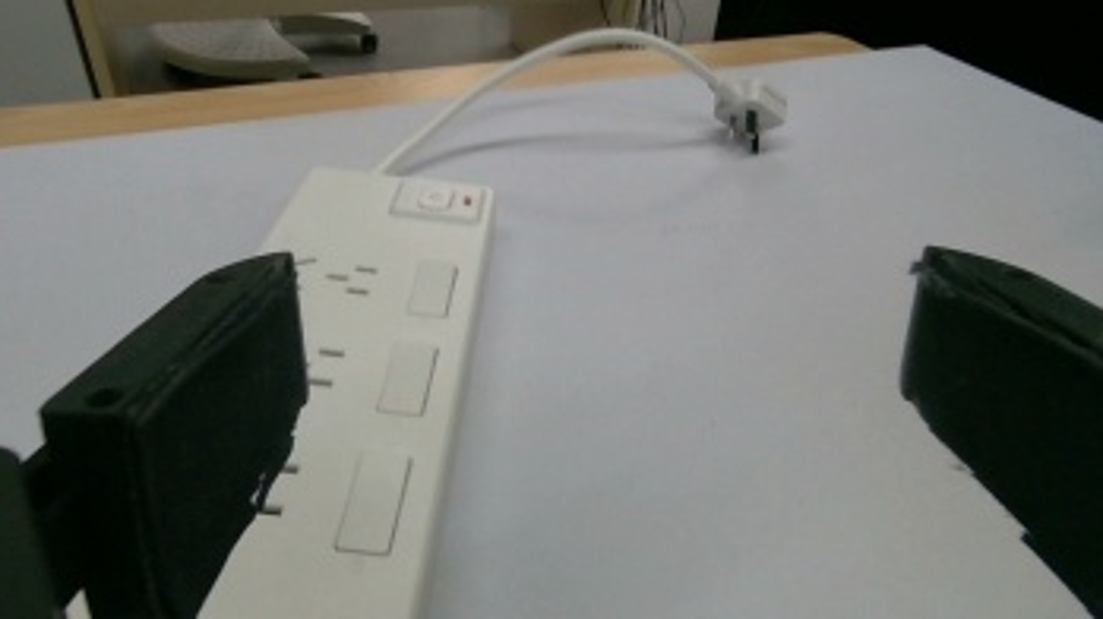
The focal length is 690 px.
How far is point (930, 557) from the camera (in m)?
0.21
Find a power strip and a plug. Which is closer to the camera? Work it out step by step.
Power strip: pixel (387, 235), depth ≈ 27.6 cm
Plug: pixel (747, 102), depth ≈ 41.1 cm
Depths: 27.6 < 41.1
Answer: power strip
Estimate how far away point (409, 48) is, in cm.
200.2
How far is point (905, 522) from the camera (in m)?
0.22
